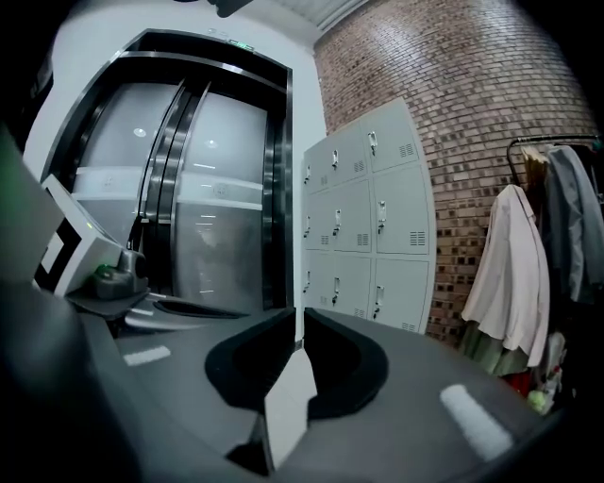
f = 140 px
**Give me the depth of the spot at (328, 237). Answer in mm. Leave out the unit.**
965

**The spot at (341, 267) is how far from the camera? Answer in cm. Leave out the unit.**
87.6

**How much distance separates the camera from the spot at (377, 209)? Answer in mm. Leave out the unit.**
699

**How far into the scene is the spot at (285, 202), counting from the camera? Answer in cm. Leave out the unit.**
109.3

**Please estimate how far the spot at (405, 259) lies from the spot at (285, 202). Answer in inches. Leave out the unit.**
35.0

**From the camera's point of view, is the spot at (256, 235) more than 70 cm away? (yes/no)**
Yes

